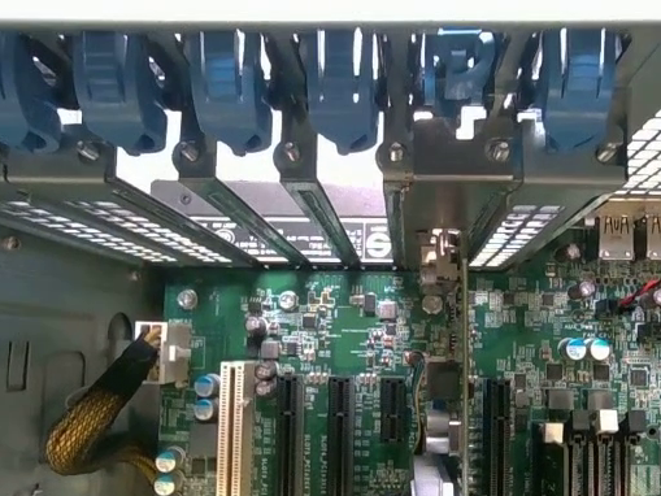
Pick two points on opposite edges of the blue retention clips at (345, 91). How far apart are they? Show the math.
Real size ≈ 1.1 cm
Endpoints: (308, 94), (374, 89)
Apparent size = √((374 - 308)² + (94 - 89)²) = 66 px
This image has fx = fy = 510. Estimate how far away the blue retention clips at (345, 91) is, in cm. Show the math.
Depth = focal length × real size / apparent size = 510 × 1.1 / 66 = 8.5 cm
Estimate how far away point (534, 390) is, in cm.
20.5
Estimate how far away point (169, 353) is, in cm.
19.0
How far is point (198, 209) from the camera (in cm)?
13.1
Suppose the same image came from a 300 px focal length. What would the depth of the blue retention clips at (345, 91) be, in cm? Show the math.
Depth = focal length × real size / apparent size = 300 × 1.1 / 66 = 5.0 cm
